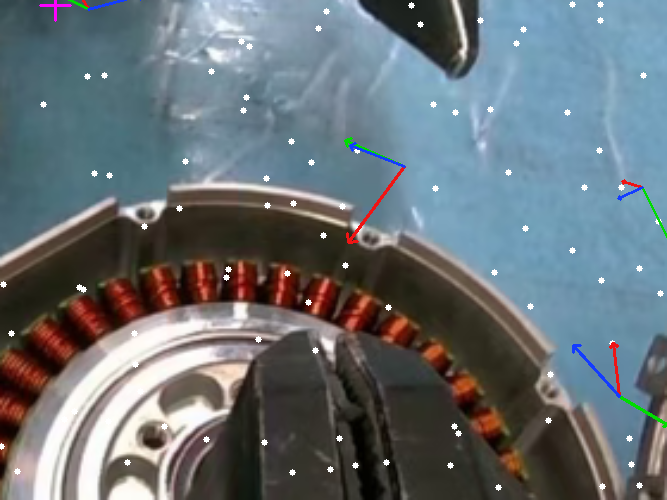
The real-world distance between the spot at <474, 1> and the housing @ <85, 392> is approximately 0.090 m.
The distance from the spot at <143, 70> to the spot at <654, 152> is 0.129 m.
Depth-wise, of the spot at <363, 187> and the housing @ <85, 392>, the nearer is the housing @ <85, 392>.
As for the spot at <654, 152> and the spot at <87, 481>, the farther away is the spot at <654, 152>.
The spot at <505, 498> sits 0.070 m from the camera.
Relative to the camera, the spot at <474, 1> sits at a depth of 0.151 m.
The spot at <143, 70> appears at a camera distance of 0.204 m.
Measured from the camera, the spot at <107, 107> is 0.193 m away.
